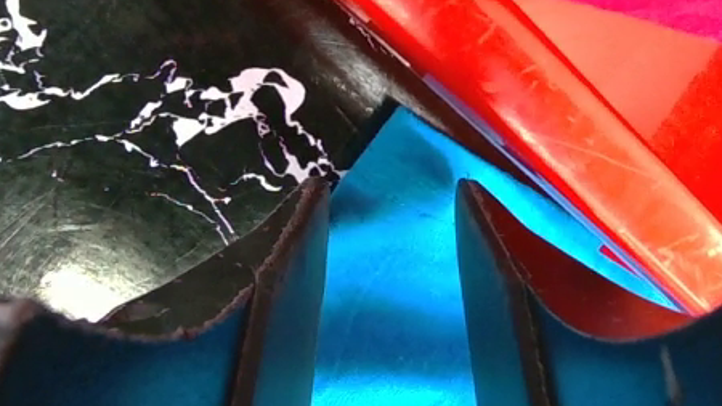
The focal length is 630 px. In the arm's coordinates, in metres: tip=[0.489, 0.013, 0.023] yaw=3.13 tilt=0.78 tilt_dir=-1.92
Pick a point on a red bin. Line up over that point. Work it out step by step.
Red bin: at (520, 68)
Spot straight below the gripper: (377, 184)
Error right in the image ≈ -0.003 m
Error up in the image ≈ 0.035 m
Image right, in the arm's axes = (cos(yaw), sin(yaw)) = (cos(3.13), sin(3.13)) = (-1.000, 0.012)
Image up, in the arm's axes = (-sin(yaw), cos(yaw)) = (-0.012, -1.000)
Move = error right × image right + error up × image up = -0.003 × (-1.000, 0.012) + 0.035 × (-0.012, -1.000) = (0.003, -0.035) m
New position = tip + move = (0.489, 0.013) + (0.003, -0.035) = (0.492, -0.022) m
Length of the move = √(0.003² + (-0.035)²) = 0.035 m
Lined up before moving (within 0.02 m)? 0.035 ≥ 0.02, so no
